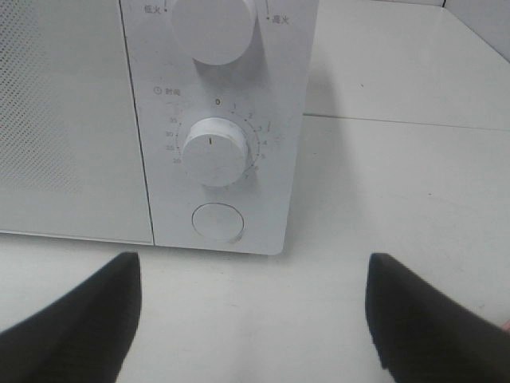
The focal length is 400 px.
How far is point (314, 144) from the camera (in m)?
0.451
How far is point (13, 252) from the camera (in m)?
0.299
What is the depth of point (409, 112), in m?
0.526
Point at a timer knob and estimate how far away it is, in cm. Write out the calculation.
Pixel: (213, 152)
Opposite edges: (212, 117), (218, 187)
Size in pixels = sqrt((218 - 212)**2 + (187 - 117)**2) = 70 px
Real size ~ 4.0 cm
Depth = focal length * real size / size in pixels = 400 * 4.0 / 70 = 22.9 cm
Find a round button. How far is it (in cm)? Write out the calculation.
Pixel: (218, 222)
Opposite edges: (192, 217), (243, 225)
Size in pixels = sqrt((243 - 192)**2 + (225 - 217)**2) = 52 px
Real size ~ 3.5 cm
Depth = focal length * real size / size in pixels = 400 * 3.5 / 52 = 26.9 cm
